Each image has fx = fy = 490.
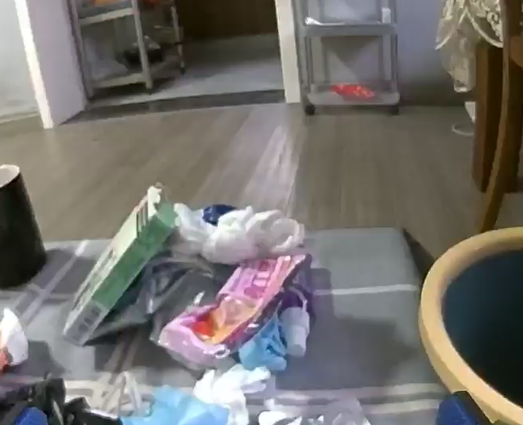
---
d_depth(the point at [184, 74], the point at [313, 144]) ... 1.30 m
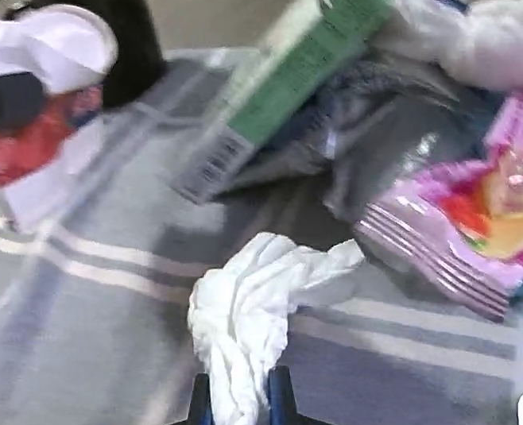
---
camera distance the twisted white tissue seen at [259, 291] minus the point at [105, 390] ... -0.05 m
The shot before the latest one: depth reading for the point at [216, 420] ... 0.25 m
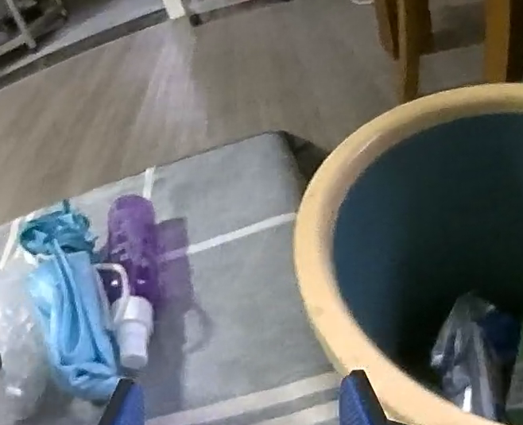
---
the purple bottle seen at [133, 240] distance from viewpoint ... 0.28 m
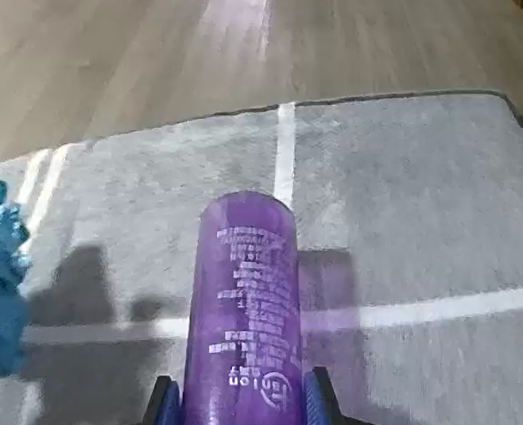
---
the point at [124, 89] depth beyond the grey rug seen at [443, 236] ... 0.57 m
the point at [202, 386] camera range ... 0.11 m
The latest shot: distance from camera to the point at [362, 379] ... 0.14 m
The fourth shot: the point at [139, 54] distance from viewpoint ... 0.81 m
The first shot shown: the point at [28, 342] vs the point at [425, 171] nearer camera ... The point at [28, 342]
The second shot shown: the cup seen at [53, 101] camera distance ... 0.16 m
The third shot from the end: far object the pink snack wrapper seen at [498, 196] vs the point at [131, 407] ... The point at [131, 407]
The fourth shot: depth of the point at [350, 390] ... 0.13 m
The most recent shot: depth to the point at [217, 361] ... 0.11 m
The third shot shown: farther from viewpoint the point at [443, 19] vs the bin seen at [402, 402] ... The point at [443, 19]
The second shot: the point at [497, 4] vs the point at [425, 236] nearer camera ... The point at [425, 236]
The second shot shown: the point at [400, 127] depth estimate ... 0.20 m
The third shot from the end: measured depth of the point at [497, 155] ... 0.13 m
